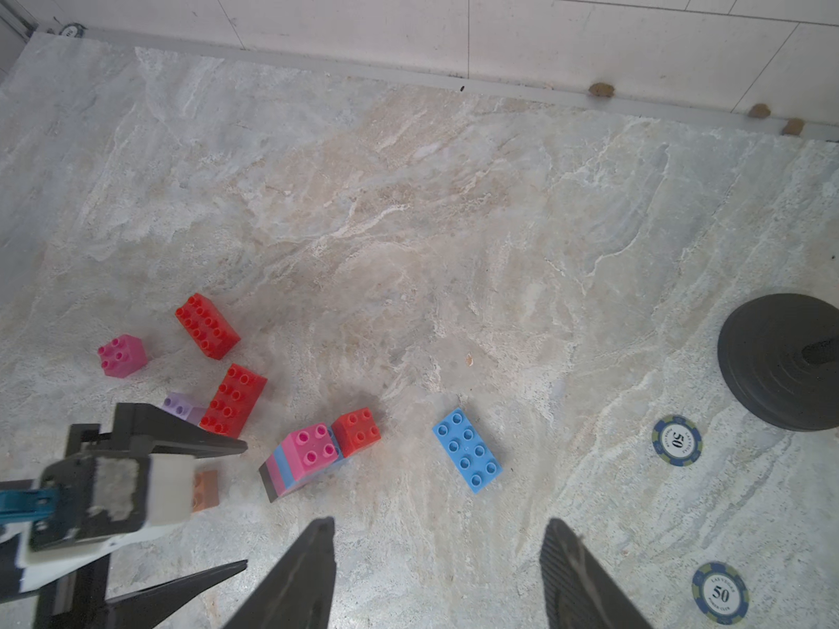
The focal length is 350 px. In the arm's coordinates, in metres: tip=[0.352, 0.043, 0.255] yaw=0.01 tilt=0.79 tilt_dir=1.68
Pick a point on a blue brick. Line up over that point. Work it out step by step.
Blue brick: pixel (475, 464)
Where the gripper would land: (462, 482)
Offset right in the picture ≈ 0.013 m
Offset up in the picture ≈ 0.015 m
Picture right, in the arm's axes = (cos(yaw), sin(yaw)) = (cos(0.01), sin(0.01)) = (1.000, 0.010)
Picture up, in the arm's axes = (-sin(yaw), cos(yaw)) = (-0.010, 1.000)
Move = offset right * picture right + offset up * picture up = 0.013 * (1.000, 0.010) + 0.015 * (-0.010, 1.000) = (0.013, 0.015) m
New position = tip + move = (0.352, 0.043) + (0.013, 0.015) = (0.365, 0.058) m
Distance to move = sqrt(0.013^2 + 0.015^2) = 0.01985 m
Lined up before the move (within 0.02 m)? 0.01985 < 0.02, so yes
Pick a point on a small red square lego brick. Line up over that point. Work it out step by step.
Small red square lego brick: pixel (200, 317)
Where the gripper would land: (462, 482)
Offset right in the picture ≈ -0.275 m
Offset up in the picture ≈ 0.151 m
Picture right, in the arm's axes = (cos(yaw), sin(yaw)) = (cos(0.01), sin(0.01)) = (1.000, 0.010)
Picture up, in the arm's axes = (-sin(yaw), cos(yaw)) = (-0.010, 1.000)
Move = offset right * picture right + offset up * picture up = -0.275 * (1.000, 0.010) + 0.151 * (-0.010, 1.000) = (-0.277, 0.148) m
New position = tip + move = (0.352, 0.043) + (-0.277, 0.148) = (0.075, 0.191) m
Distance to move = sqrt((-0.277)^2 + 0.148^2) = 0.314 m
Lined up before the move (within 0.02 m)? 0.314 >= 0.02, so no
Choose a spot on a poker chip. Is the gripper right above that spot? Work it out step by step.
Poker chip: pixel (675, 433)
Where the gripper would land: (462, 482)
Offset right in the picture ≈ 0.190 m
Offset up in the picture ≈ 0.040 m
Picture right, in the arm's axes = (cos(yaw), sin(yaw)) = (cos(0.01), sin(0.01)) = (1.000, 0.010)
Picture up, in the arm's axes = (-sin(yaw), cos(yaw)) = (-0.010, 1.000)
Move = offset right * picture right + offset up * picture up = 0.190 * (1.000, 0.010) + 0.040 * (-0.010, 1.000) = (0.190, 0.042) m
New position = tip + move = (0.352, 0.043) + (0.190, 0.042) = (0.542, 0.085) m
Distance to move = sqrt(0.190^2 + 0.042^2) = 0.195 m
Lined up (within 0.02 m)? 0.195 >= 0.02, so no
